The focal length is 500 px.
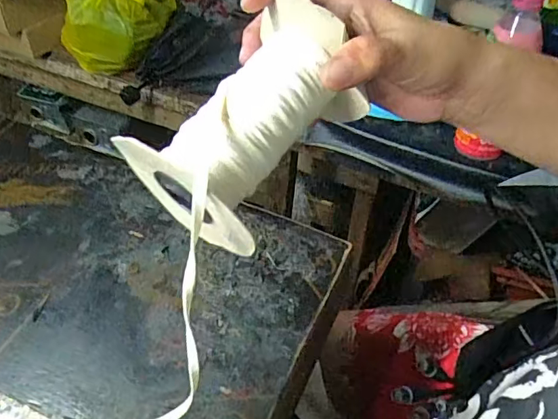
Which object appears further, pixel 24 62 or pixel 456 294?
pixel 24 62

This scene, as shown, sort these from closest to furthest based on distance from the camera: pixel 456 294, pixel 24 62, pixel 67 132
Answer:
pixel 456 294 < pixel 24 62 < pixel 67 132

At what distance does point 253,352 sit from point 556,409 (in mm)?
188

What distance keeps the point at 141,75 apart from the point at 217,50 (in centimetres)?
19.2

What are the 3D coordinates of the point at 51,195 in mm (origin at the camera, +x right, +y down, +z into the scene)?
(-214, -13, 463)

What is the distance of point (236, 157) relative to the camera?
0.782ft

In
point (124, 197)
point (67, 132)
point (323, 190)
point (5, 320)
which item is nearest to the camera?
point (5, 320)

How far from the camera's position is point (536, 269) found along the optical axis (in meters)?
0.969

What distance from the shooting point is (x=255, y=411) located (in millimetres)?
328

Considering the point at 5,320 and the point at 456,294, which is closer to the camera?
the point at 5,320

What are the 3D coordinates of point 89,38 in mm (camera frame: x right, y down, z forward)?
(-409, -369, 1047)

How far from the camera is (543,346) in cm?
40.6

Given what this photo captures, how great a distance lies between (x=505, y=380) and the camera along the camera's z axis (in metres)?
0.377

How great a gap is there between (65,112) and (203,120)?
4.082 feet

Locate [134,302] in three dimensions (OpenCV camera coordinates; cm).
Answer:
(-11.2, 7.2, 38.6)

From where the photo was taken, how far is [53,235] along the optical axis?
0.431m

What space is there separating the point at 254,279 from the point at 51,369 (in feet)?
0.519

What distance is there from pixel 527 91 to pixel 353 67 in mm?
127

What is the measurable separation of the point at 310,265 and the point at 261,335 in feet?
0.243

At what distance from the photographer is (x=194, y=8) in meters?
1.941

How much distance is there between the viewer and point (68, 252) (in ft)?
1.370

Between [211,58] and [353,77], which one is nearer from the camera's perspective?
[353,77]

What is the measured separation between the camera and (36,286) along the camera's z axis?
0.393 metres
